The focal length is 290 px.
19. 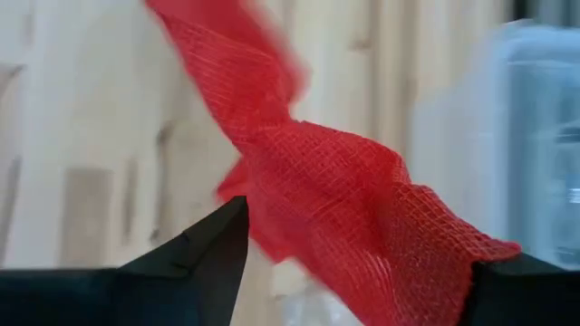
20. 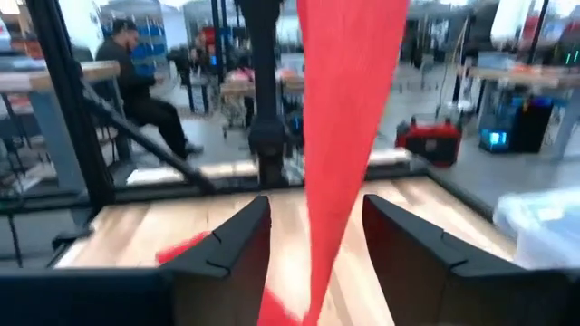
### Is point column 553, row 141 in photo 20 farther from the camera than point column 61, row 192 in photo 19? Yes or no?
yes

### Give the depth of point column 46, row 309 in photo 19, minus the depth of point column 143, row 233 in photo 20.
-48.8 centimeters

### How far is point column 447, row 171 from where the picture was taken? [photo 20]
~245.2 centimeters

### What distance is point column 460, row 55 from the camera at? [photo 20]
~339.2 centimeters

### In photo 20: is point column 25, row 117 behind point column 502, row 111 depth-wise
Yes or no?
no

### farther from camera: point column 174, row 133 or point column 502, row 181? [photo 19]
point column 502, row 181

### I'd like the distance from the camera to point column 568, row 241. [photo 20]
~22.4 centimeters

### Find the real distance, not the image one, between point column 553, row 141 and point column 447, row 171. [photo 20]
~117.0 centimeters

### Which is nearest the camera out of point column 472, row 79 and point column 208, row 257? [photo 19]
point column 208, row 257

